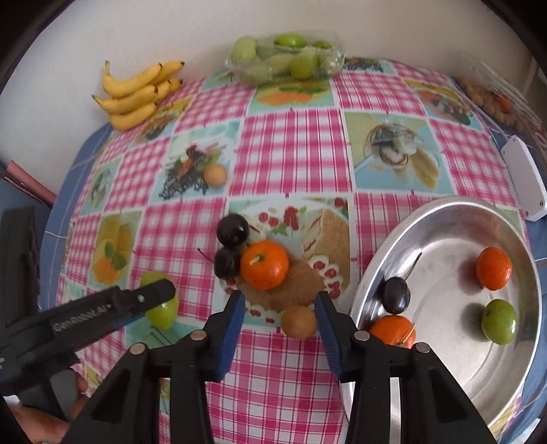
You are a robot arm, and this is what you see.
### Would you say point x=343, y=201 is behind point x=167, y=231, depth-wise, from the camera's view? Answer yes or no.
No

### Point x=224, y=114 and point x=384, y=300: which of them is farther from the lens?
Point x=224, y=114

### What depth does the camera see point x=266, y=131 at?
Approximately 0.229 metres

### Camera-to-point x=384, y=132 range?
Approximately 0.197 metres

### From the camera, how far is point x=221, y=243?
Approximately 0.178 metres

